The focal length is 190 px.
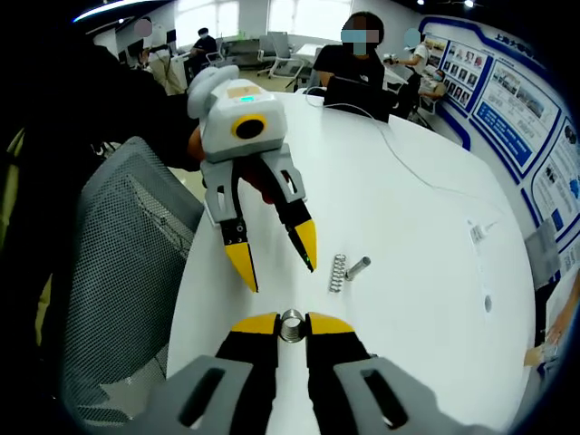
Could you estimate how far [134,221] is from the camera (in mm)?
182

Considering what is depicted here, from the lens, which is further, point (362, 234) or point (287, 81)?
point (287, 81)

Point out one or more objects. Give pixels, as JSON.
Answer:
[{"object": "spring", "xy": [290, 327]}]

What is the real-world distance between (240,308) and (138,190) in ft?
0.666

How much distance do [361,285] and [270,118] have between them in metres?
0.231

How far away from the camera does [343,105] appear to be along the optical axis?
507mm

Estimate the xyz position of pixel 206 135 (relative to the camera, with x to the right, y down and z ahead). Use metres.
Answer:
(-0.069, -0.070, 0.129)

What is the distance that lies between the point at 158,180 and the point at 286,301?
0.774 feet

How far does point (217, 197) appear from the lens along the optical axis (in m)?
0.162

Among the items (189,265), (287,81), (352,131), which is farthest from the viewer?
(287,81)

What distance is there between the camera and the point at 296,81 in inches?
63.98

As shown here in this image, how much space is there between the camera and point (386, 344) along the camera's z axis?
0.199 m

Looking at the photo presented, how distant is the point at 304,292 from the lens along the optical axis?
9.24 inches

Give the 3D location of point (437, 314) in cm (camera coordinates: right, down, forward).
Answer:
(23.6, 15.0, 22.0)

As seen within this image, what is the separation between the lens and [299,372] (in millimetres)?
179

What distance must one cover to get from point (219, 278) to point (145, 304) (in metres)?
0.120

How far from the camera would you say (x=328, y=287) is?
241 millimetres

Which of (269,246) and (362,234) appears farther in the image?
(362,234)
